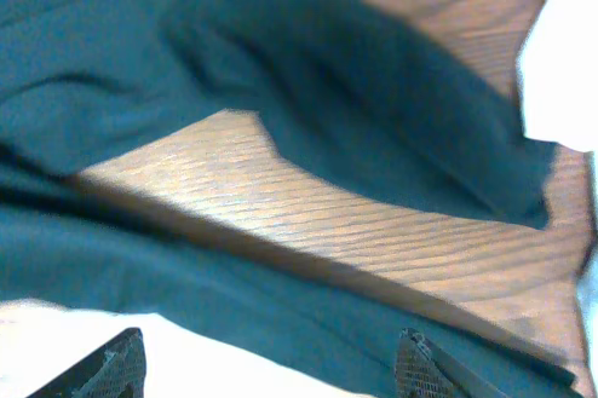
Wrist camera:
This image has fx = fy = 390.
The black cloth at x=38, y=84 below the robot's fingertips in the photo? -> No.
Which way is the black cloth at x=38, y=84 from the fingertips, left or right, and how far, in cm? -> 14.5cm left to line up with the black cloth at x=38, y=84.
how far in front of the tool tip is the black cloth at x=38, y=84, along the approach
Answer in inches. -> Close to 7.1in.
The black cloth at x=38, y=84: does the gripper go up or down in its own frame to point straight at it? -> For pointing at the black cloth at x=38, y=84, the required vertical shift in the gripper's frame is up.
